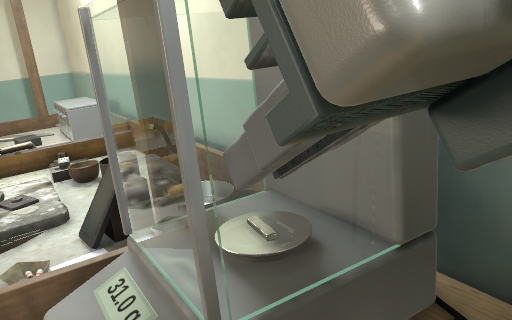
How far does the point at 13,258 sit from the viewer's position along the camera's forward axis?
65.4cm

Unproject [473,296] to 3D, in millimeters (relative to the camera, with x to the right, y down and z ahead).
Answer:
(215, 135, 418)

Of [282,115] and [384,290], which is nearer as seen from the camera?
[282,115]

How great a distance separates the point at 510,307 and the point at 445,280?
0.07 meters

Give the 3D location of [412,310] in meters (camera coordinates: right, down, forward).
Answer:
(0.140, 0.135, 0.378)

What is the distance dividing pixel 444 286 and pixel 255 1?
429mm

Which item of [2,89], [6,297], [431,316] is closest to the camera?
[431,316]

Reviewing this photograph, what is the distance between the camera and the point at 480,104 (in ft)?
0.35

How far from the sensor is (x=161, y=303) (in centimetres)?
34.2

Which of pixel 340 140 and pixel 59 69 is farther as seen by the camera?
pixel 59 69

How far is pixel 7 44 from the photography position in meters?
2.08

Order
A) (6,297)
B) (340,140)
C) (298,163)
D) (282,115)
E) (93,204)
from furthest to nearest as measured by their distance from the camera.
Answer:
(93,204) → (6,297) → (298,163) → (340,140) → (282,115)

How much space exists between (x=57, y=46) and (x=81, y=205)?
1.64 metres

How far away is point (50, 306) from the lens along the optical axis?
18.67 inches

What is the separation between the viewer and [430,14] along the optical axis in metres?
0.07

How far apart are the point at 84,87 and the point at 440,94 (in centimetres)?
214.5

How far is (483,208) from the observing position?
402mm

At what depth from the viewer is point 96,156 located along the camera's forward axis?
125.0cm

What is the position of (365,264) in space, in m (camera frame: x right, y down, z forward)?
(0.088, 0.084, 0.338)

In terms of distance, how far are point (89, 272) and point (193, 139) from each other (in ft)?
1.09

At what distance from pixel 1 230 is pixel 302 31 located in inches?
30.73

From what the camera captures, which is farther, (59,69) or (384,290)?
(59,69)

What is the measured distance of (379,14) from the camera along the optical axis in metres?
0.07
